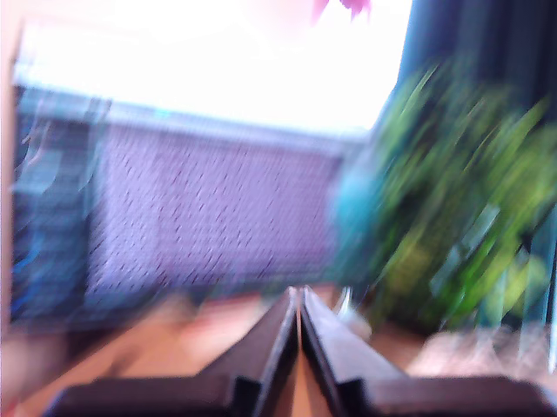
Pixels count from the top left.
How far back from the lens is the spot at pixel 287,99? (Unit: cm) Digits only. 63.5
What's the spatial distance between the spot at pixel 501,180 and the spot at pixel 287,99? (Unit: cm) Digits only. 49.0
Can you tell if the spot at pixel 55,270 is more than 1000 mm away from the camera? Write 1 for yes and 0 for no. 0
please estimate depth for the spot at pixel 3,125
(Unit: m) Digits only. 0.452
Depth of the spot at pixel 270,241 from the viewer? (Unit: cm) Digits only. 60.5
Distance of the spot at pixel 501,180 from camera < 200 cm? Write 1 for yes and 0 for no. 1
